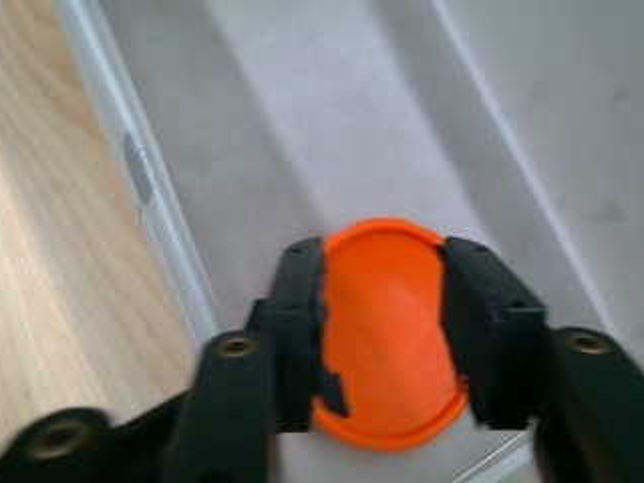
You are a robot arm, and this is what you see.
Tell me how far into the scene point x=417, y=208 sits, measured from the camera. (Unit: millimeters)
Answer:
approx. 334 mm
Depth estimate for point x=337, y=101, please. (Unit: millimeters)
Answer:
approx. 343 mm
Locate the orange disc and estimate the distance from the camera (millimeters). (Use "none" if it's out of view.)
Answer:
x=387, y=333, 300 mm
